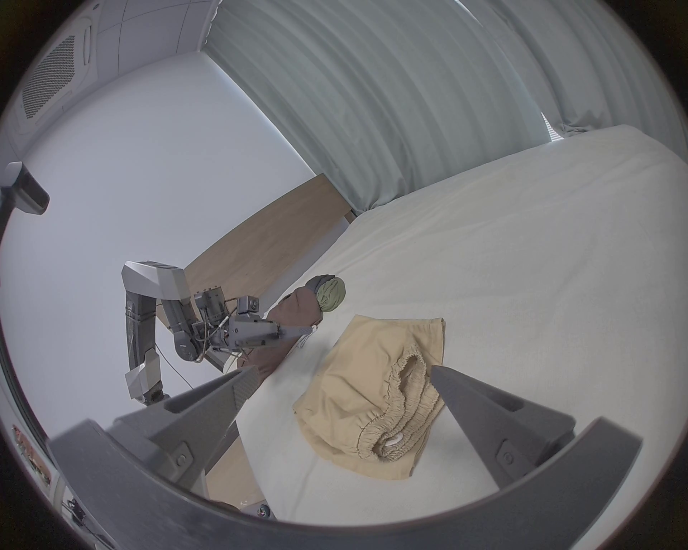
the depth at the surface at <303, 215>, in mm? 1264 mm
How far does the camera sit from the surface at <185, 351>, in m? 0.281 m
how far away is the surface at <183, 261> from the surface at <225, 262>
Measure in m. 0.248 m
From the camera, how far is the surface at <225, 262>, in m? 0.931 m
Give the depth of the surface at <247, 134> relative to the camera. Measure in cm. 110.8 cm
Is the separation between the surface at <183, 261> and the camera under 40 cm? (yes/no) no
